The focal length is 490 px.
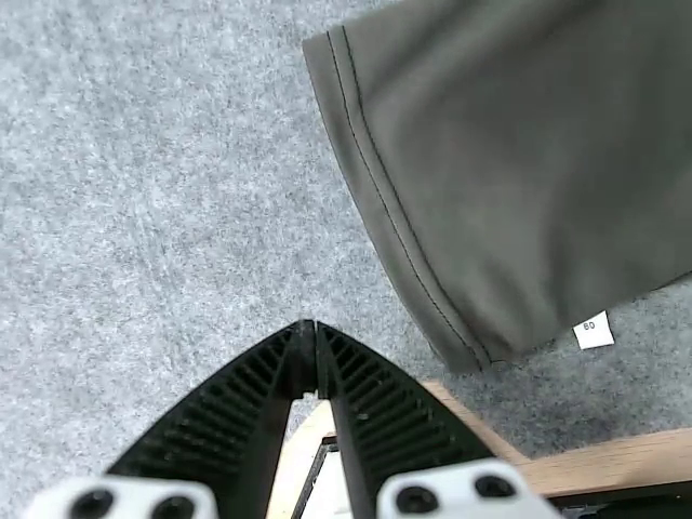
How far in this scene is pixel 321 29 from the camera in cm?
21.1

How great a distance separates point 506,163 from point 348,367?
141mm

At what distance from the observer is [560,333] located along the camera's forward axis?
0.229 meters

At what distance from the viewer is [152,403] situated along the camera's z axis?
0.259 m

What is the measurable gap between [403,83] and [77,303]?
191 millimetres

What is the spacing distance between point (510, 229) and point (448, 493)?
0.550ft

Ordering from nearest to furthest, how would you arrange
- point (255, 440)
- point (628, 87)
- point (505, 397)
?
point (255, 440), point (628, 87), point (505, 397)

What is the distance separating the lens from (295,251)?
0.764 feet

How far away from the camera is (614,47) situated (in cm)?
20.2

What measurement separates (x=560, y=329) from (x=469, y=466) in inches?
6.77

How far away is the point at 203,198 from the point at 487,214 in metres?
0.131

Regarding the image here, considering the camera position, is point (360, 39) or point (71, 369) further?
point (71, 369)

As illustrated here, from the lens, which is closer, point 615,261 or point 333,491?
point 615,261

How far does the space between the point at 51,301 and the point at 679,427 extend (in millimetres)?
315

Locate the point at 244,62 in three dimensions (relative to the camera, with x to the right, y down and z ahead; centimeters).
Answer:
(-3.9, -8.5, 21.6)

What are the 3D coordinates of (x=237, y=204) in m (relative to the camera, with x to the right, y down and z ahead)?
(-0.045, -0.024, 0.230)

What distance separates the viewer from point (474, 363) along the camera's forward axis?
23.5 cm

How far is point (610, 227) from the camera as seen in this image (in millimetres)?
217

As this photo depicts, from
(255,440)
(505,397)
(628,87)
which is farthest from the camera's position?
(505,397)

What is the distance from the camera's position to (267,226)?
0.759 feet

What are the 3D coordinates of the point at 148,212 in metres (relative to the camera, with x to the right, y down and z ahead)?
(-0.088, -0.021, 0.235)

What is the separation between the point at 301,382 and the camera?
0.407ft
